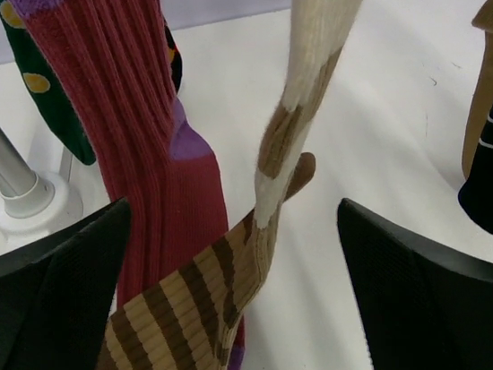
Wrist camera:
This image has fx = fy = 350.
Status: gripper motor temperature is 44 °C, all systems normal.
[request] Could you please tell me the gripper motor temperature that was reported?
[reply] 44 °C
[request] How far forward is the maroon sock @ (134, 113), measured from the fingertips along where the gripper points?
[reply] About 32mm.
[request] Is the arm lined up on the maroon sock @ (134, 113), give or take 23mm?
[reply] Nope.
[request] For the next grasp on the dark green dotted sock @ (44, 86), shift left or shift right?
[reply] Left.
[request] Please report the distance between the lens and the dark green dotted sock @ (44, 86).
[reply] About 215mm.
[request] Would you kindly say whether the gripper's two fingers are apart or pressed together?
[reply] Apart
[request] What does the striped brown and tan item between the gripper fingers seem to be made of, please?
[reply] Knitted fabric
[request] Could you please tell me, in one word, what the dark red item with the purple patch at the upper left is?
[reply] Sock
